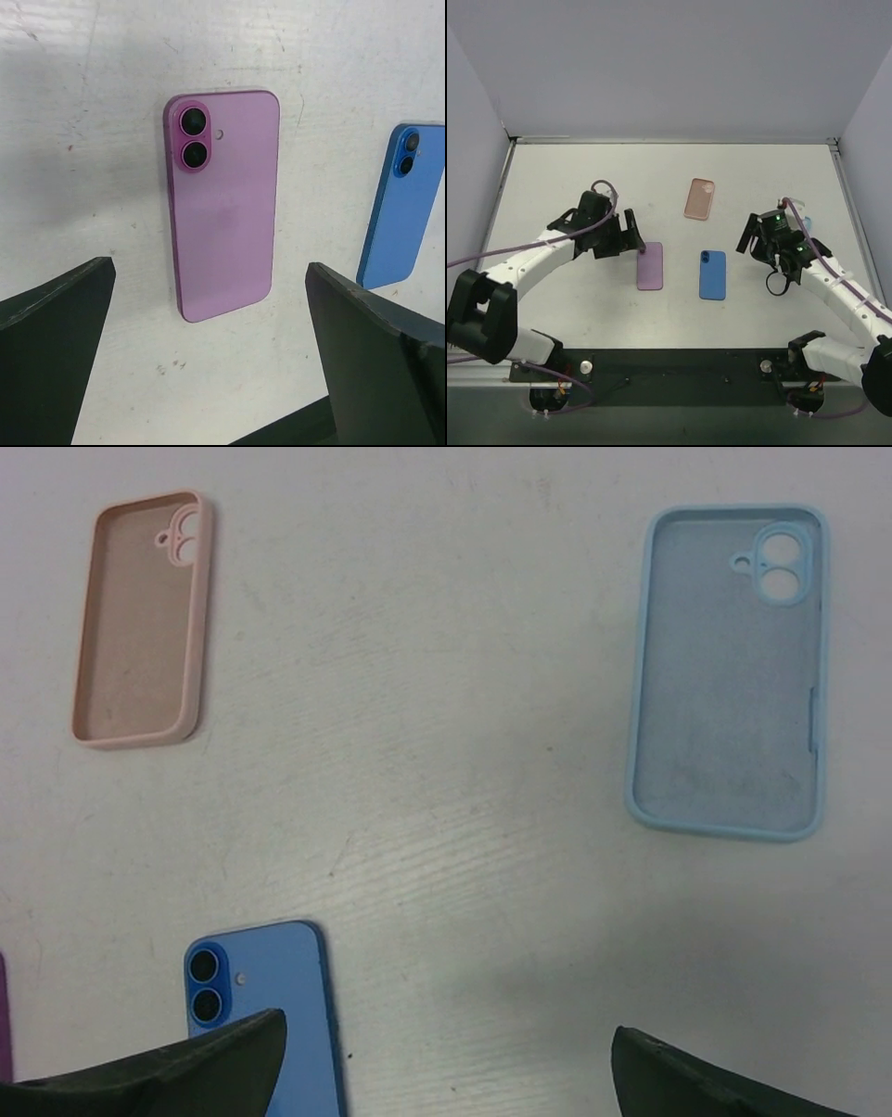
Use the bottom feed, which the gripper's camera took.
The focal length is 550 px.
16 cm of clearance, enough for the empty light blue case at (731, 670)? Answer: yes
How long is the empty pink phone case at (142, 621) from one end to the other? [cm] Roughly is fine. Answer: approximately 12 cm
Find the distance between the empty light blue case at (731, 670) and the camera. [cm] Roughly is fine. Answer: approximately 22 cm
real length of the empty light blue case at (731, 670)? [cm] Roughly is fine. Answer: approximately 13 cm
